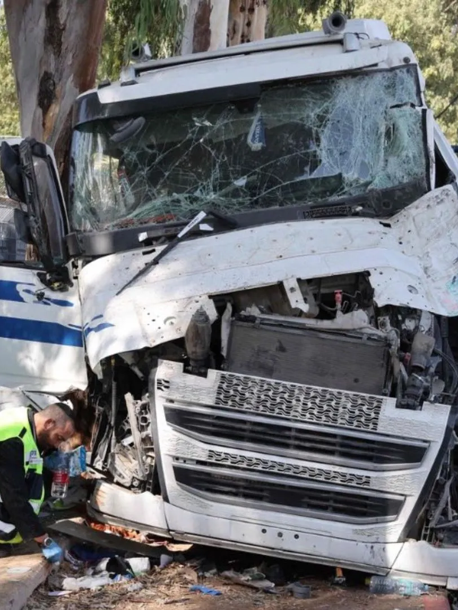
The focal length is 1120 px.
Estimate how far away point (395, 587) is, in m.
5.871
